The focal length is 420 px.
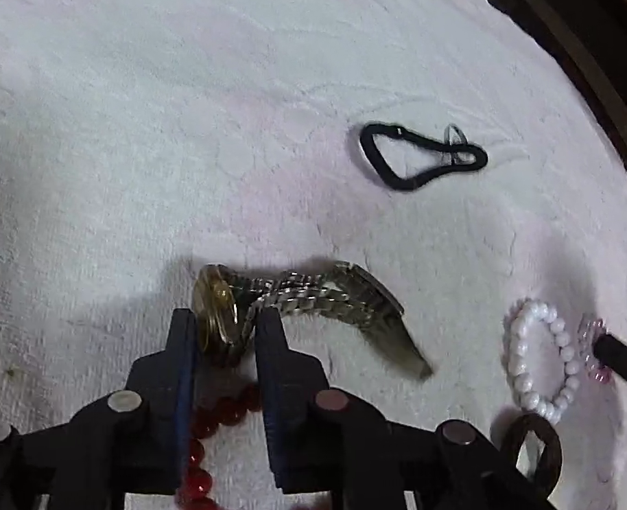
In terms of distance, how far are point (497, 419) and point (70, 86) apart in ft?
0.732

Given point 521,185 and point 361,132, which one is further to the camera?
point 521,185

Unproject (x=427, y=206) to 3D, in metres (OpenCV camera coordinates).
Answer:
(0.053, -0.021, 0.188)

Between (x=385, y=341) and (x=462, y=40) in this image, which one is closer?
(x=385, y=341)

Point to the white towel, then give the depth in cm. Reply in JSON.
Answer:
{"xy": [82, 84], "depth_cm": 13.2}

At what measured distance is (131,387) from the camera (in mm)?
81

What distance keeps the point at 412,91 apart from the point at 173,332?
0.649 ft

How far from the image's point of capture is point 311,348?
13.7cm

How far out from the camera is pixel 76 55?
13.6cm

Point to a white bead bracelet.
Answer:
(539, 360)

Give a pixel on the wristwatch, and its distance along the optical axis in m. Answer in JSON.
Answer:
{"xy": [220, 315], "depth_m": 0.119}

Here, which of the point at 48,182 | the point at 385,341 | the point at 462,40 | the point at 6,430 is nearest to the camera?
the point at 6,430

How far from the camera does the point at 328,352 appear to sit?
0.140 m

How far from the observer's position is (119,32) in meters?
0.151

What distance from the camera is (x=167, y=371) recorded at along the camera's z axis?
3.43 inches

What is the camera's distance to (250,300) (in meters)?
0.128

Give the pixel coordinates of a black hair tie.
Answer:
(418,157)

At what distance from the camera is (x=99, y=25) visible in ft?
0.486

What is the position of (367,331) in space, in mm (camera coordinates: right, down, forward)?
(20, 27, 150)

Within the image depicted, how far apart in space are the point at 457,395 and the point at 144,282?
12.7 cm

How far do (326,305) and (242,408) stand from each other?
4.5 centimetres
